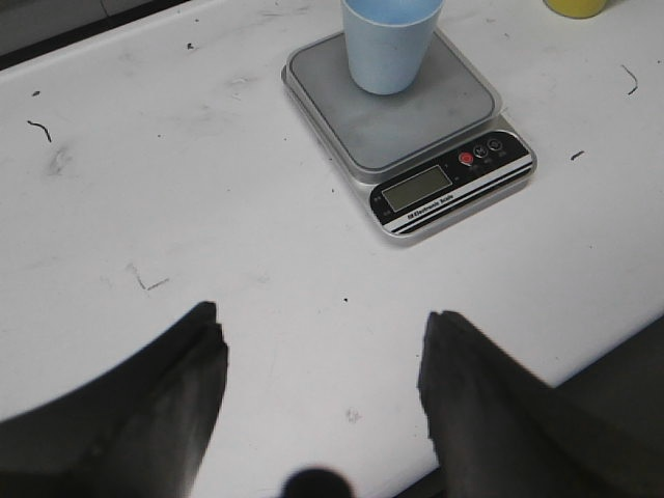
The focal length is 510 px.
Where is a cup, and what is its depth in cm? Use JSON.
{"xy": [388, 33], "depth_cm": 35.1}
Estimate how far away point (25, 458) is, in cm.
6.0
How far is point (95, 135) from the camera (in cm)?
45.3
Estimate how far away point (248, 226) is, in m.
0.411
